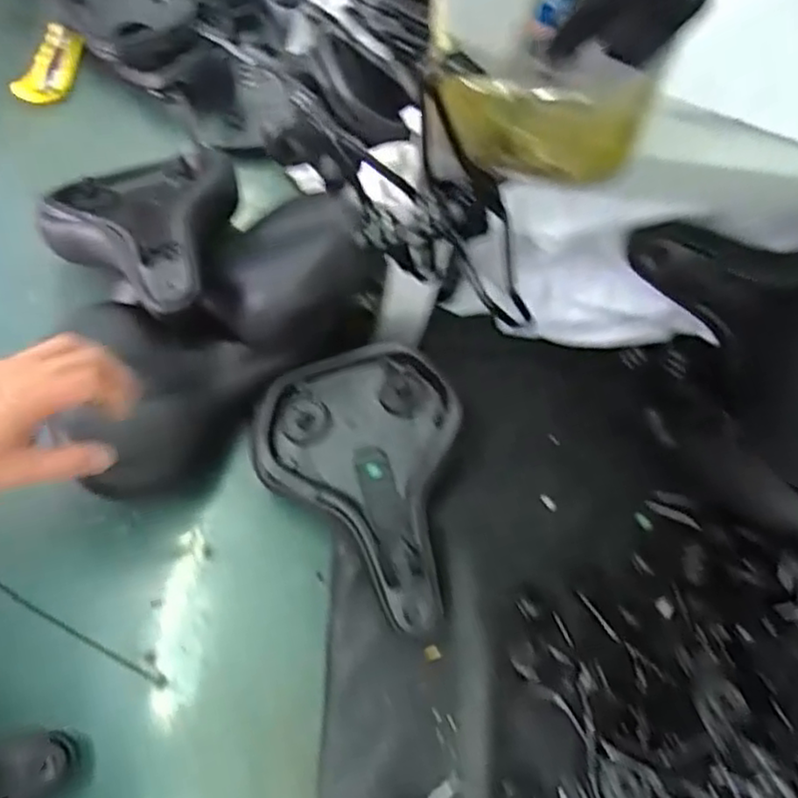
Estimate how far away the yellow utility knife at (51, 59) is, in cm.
78.4
